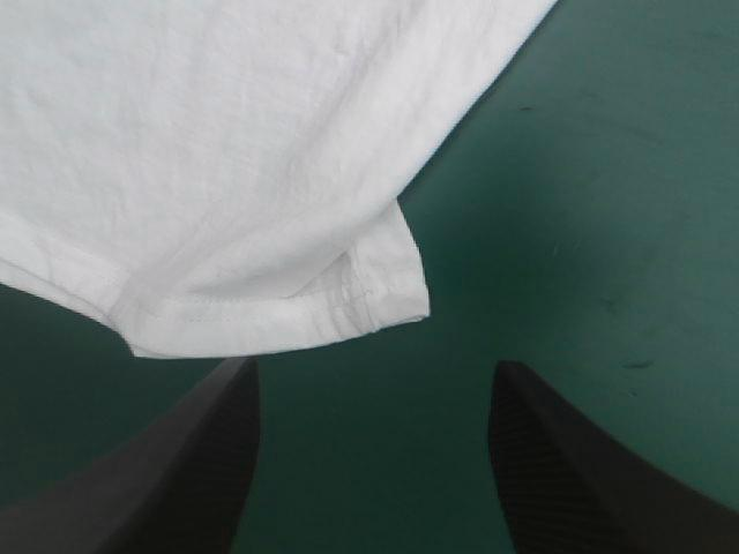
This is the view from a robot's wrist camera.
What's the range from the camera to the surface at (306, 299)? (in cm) 21.1
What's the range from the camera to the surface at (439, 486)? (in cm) 21.2
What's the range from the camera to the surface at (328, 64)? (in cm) 19.3
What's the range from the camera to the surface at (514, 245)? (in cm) 19.2
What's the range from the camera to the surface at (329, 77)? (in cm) 19.4
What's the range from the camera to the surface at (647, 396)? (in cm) 18.9
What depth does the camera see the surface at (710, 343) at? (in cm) 18.3
